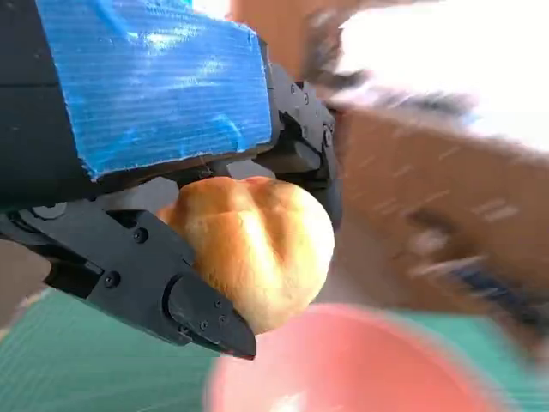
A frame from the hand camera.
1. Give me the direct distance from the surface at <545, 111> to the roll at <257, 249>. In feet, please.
6.6 feet.
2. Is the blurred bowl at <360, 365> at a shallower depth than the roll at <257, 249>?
Nope.
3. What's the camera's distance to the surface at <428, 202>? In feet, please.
6.3 feet.
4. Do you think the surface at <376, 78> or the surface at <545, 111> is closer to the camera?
The surface at <545, 111>.
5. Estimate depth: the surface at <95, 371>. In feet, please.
1.0 feet.
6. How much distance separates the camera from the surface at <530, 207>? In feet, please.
4.7 feet.
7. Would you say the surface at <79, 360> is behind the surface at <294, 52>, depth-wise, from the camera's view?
Nope.
